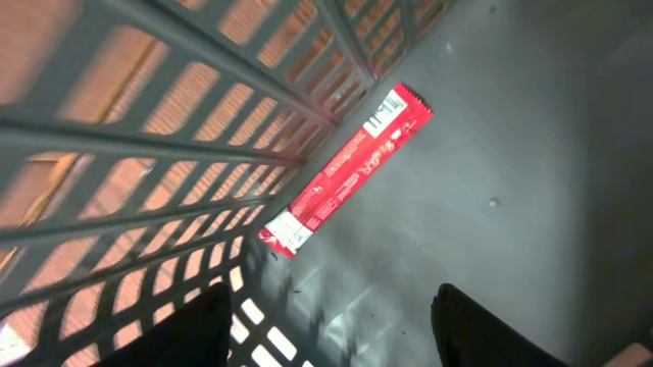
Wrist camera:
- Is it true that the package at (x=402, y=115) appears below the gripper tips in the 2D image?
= no
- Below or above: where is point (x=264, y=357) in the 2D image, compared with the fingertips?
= below
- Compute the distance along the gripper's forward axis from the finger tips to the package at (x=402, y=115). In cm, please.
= 16.7
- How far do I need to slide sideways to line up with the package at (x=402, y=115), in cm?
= 5.4 to the right
